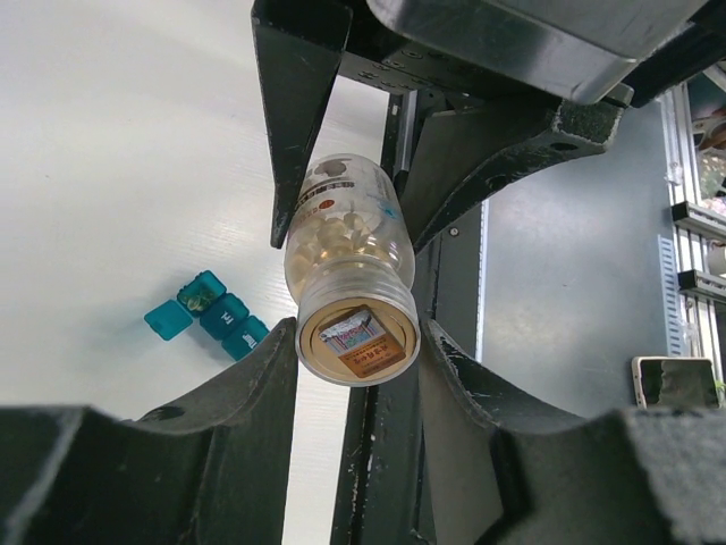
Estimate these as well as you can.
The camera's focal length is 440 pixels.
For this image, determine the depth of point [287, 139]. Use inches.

5.8in.

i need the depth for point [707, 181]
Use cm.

80.8cm.

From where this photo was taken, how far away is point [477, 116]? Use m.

0.160m.

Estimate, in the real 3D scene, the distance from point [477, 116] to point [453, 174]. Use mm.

22mm.

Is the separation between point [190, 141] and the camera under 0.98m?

Yes.

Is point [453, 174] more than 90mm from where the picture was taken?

Yes.

